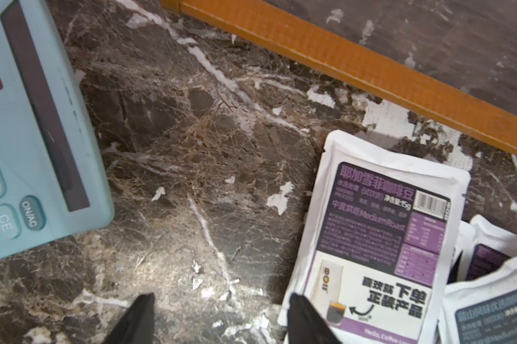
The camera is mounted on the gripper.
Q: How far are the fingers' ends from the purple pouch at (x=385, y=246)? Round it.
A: About 0.13 meters.
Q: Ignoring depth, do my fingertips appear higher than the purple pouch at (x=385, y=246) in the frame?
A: No.
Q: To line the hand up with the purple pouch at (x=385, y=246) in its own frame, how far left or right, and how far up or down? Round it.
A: Right: 0.11 meters, down: 0.04 meters.
